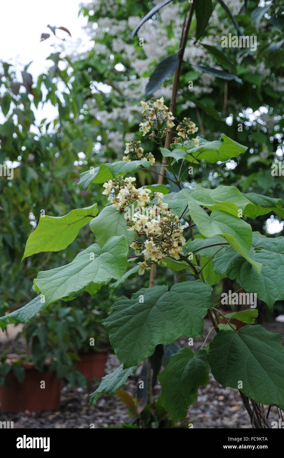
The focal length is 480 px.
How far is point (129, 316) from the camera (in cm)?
93.7
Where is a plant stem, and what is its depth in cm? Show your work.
Position in the image: (211, 245)
Endpoints: (192, 251), (229, 243)
Size in pixels = √((229 − 192)² + (251 − 243)²) = 38 px
Physical size ≈ 7.7 cm
Depth = focal length × physical size / size in pixels = 480 × 7.7 / 38 = 97.3 cm
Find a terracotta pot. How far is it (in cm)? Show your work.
Position in the image: (92, 363)
Endpoints: (83, 374), (105, 348)
Size in pixels = √((105 − 83)² + (374 − 348)²) = 34 px
Physical size ≈ 19.3 cm
Depth = focal length × physical size / size in pixels = 480 × 19.3 / 34 = 272.5 cm
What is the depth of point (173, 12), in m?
2.728
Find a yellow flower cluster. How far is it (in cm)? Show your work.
Position in the image: (147, 221)
Endpoints: (116, 178), (174, 258)
Size in pixels = √((174 − 116)² + (258 − 178)²) = 99 px
Physical size ≈ 19.4 cm
Depth = focal length × physical size / size in pixels = 480 × 19.4 / 99 = 94.1 cm
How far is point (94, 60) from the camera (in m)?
3.290
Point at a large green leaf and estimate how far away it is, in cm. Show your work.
Position in the image: (156, 318)
Endpoints: (111, 341), (211, 291)
Size in pixels = √((211 − 111)² + (341 − 291)²) = 112 px
Physical size ≈ 21.3 cm
Depth = focal length × physical size / size in pixels = 480 × 21.3 / 112 = 91.3 cm
